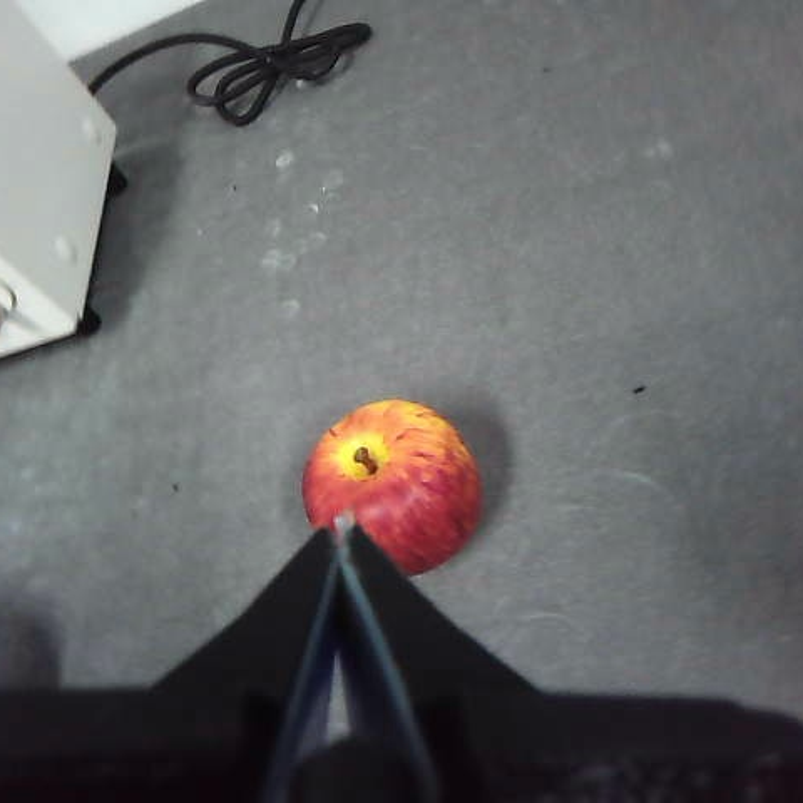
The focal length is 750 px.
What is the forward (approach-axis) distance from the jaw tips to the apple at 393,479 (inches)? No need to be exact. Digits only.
6
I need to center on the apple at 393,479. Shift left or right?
right
